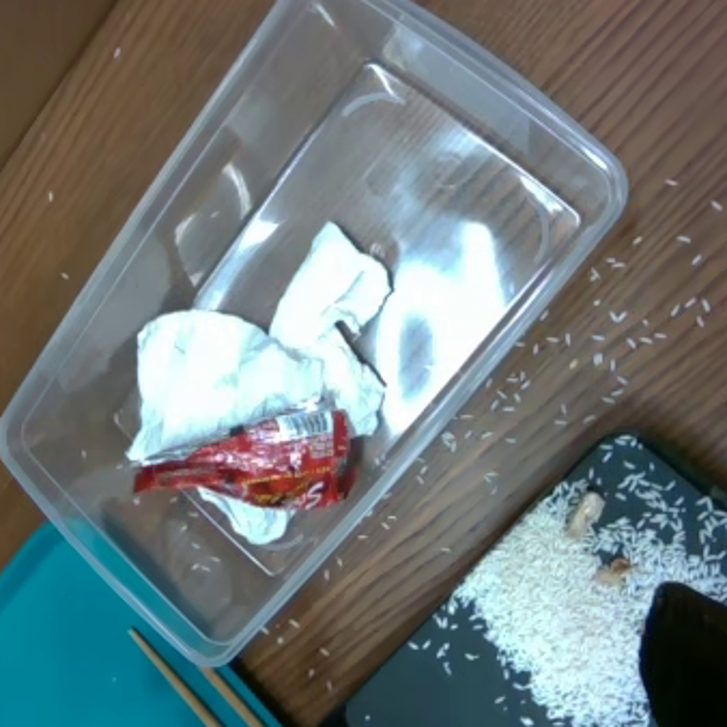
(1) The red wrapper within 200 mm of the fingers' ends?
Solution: no
